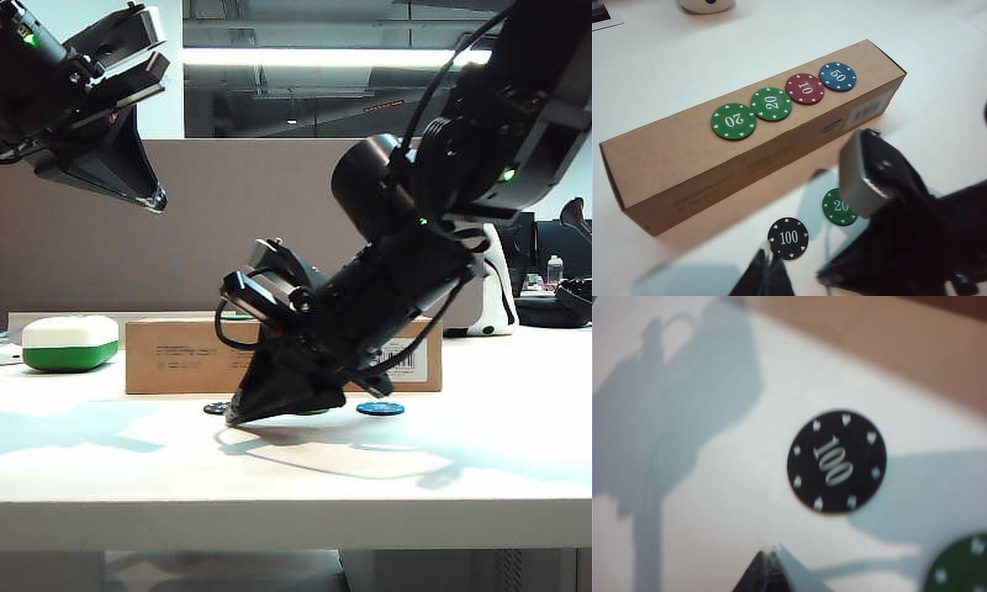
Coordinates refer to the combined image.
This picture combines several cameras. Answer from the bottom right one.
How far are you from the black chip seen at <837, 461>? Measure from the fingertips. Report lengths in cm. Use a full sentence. The gap from the gripper tips to the black chip seen at <837, 461> is around 4.0 centimeters.
